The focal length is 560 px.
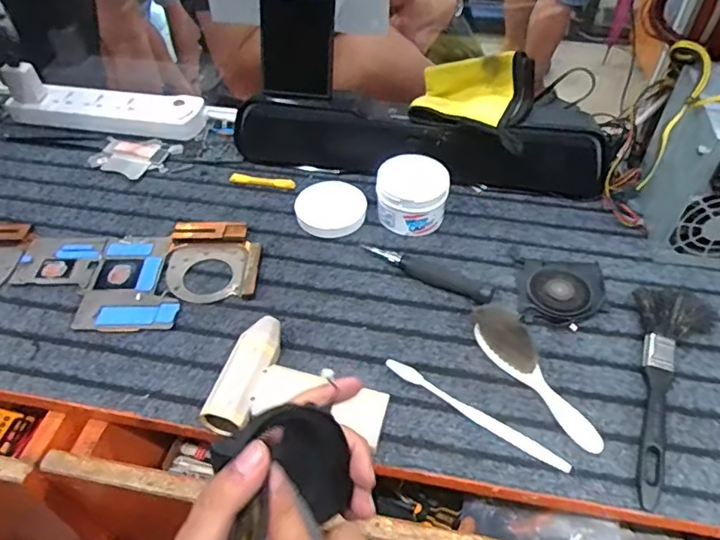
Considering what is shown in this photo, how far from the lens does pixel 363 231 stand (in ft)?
2.043

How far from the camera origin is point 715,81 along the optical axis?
55.7 cm

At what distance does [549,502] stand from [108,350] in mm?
397

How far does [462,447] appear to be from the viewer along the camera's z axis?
449 mm

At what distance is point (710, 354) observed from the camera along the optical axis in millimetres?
505

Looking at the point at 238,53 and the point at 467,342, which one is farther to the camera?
the point at 238,53

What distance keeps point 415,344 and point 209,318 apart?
0.652 feet

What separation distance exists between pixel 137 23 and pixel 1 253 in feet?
4.228

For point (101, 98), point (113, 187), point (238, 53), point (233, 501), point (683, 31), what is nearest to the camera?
point (233, 501)

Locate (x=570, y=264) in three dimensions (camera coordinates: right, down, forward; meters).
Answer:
(0.220, -0.006, 0.583)

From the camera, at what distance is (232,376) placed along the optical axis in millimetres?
457

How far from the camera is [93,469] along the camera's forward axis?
1.448 ft

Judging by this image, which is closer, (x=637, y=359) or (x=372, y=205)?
(x=637, y=359)

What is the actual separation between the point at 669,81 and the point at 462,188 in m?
0.245

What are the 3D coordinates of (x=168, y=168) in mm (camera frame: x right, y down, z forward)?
(-239, -128, 700)

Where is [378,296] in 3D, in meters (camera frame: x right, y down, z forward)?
(0.018, 0.027, 0.558)

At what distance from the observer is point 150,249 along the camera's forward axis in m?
0.599

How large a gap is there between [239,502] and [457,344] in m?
0.292

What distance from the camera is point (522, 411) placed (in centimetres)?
46.9

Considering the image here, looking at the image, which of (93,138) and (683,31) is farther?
(93,138)

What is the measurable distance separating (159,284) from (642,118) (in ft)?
1.852

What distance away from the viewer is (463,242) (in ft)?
1.997

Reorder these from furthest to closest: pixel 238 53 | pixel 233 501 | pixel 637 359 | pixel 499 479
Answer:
pixel 238 53 → pixel 637 359 → pixel 499 479 → pixel 233 501
